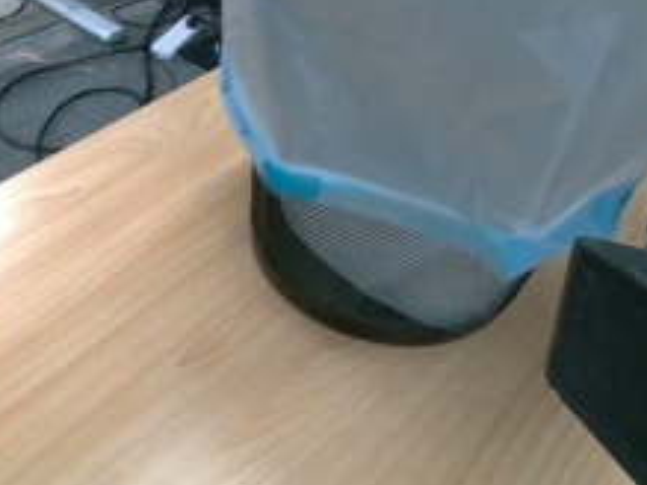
How far apart, point to point, are the surface at 441,28 and the surface at 42,356? No need to be exact. Spell it out.
two hundred seventy-six millimetres

How far apart, point to point, are the surface at 69,474 and the surface at 69,84? No need to be exact. Spell it out.
one thousand five hundred twenty-one millimetres

How far apart, point to point, are the surface at 122,282 and the surface at 521,214? No need to be exact. Spell it out.
two hundred fifty-one millimetres

If I'm looking through this camera, how far away is the surface at 42,356? No need to be exact. Spell it out.
three hundred fifty-five millimetres

